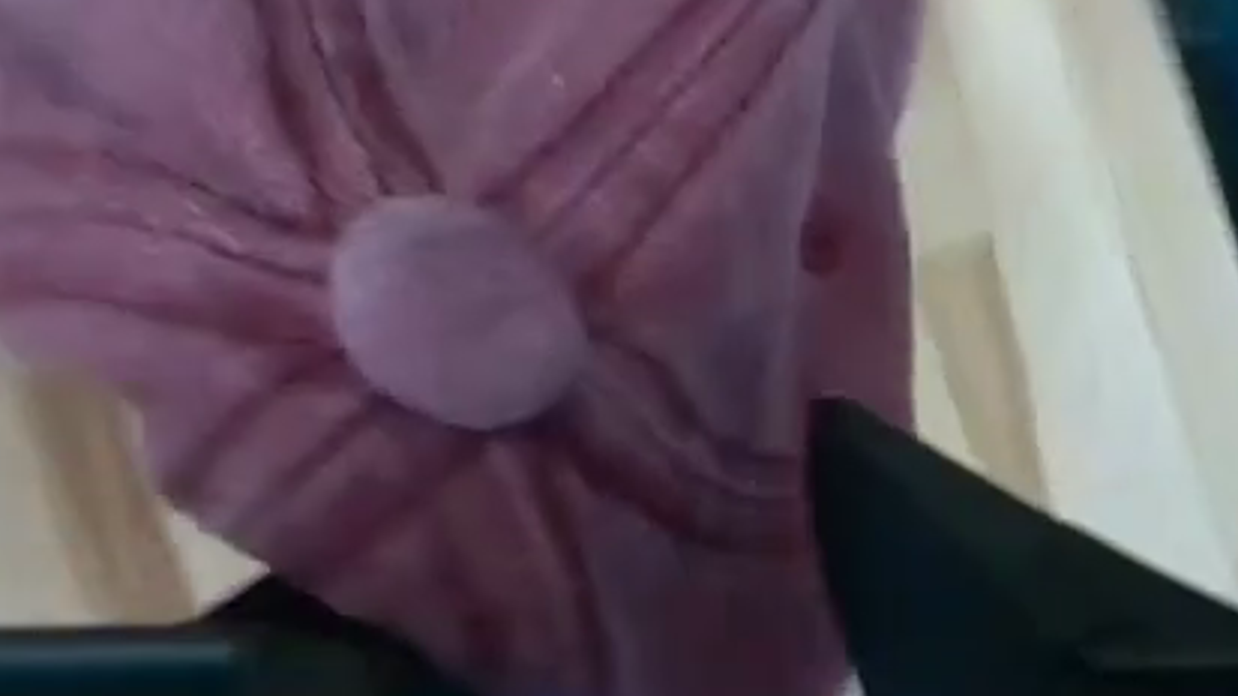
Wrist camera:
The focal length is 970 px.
Query: width of the top button? Tell me briefly.
Result: I'd put it at 24 mm.
Query: distance from camera to the top button? Tell me briefly.
Result: 87 mm from the camera.
